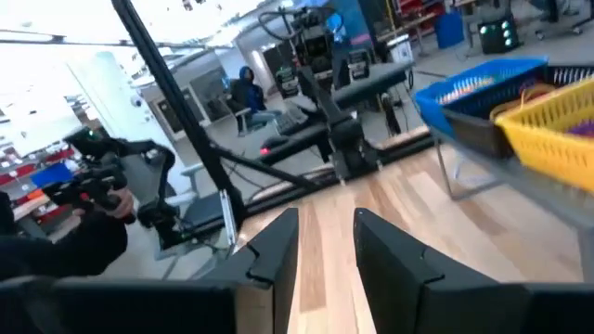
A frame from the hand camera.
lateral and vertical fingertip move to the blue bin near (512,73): Right by 287 millimetres, then up by 34 millimetres.
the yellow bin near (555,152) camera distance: 265 millimetres.
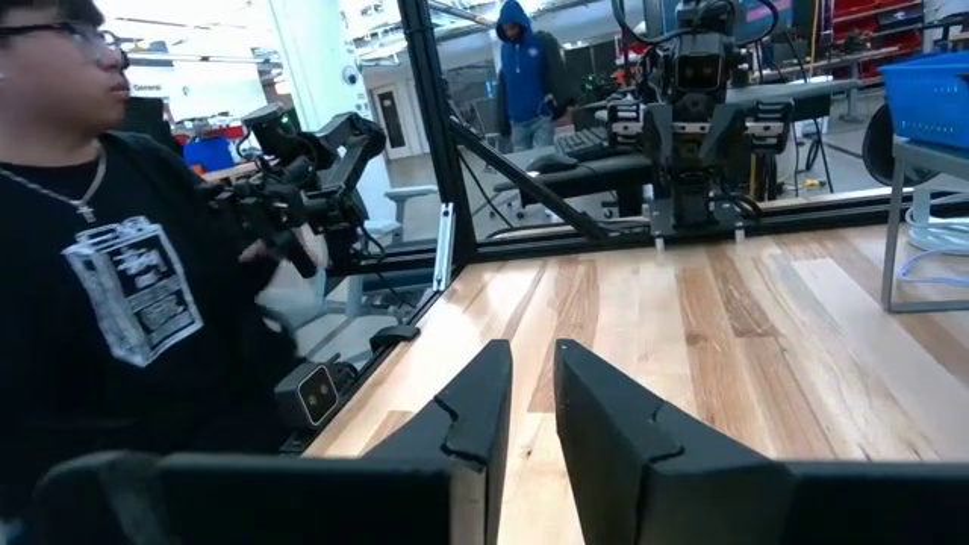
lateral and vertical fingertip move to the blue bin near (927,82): Right by 302 millimetres, then up by 63 millimetres.
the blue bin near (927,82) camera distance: 346 millimetres.
